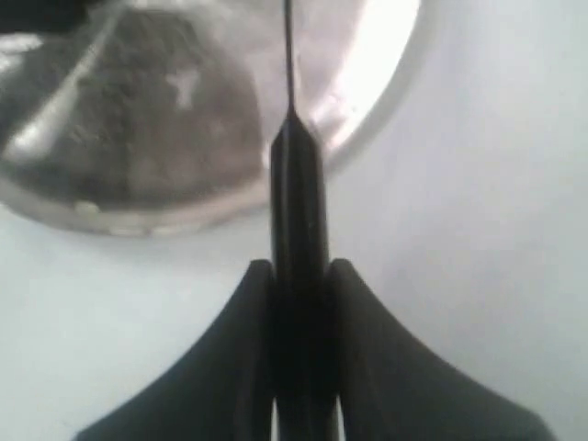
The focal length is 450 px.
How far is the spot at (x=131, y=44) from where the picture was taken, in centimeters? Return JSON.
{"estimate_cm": 22.3}
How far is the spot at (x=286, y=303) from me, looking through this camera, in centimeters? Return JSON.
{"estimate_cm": 11.1}
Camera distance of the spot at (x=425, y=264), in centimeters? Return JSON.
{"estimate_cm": 23.3}
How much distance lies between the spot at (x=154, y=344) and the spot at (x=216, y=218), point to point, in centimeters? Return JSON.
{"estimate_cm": 7.4}
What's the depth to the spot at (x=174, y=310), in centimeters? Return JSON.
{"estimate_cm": 23.5}
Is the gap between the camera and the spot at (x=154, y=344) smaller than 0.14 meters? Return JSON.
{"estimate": false}
